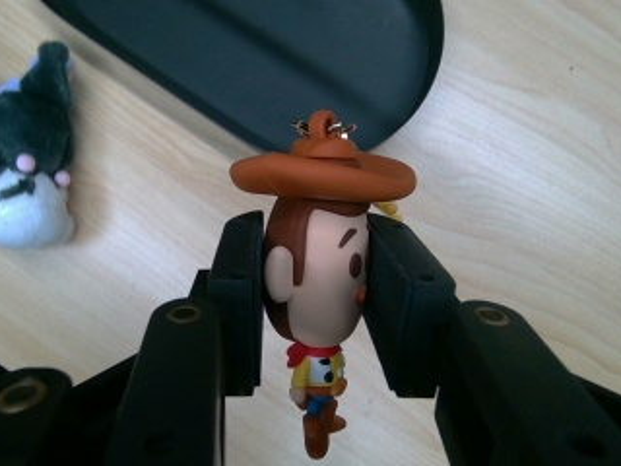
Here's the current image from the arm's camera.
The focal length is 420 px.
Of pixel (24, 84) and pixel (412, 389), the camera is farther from pixel (24, 84).
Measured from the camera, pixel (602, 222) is 290 mm away.
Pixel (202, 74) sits 282 mm from the camera.
